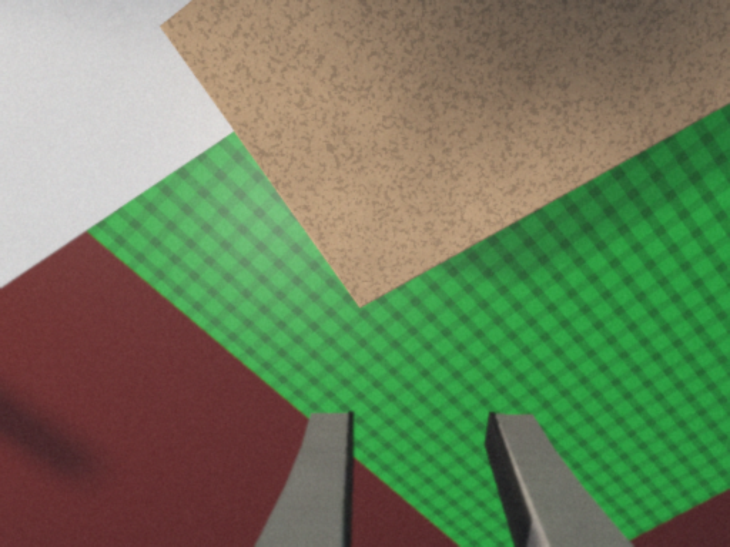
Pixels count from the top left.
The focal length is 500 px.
Query: Give the depth of the box at (445, 108) relative to the camera. [centimetres]
Result: roughly 16.9 centimetres
Query: Tell me how far it is between the box at (445, 108) and the spot at pixel (106, 160). [centimetres]
Result: roughly 15.7 centimetres
Query: How far into the scene is the spot at pixel (499, 107), counting from the camera? [centimetres]
Result: roughly 16.8 centimetres
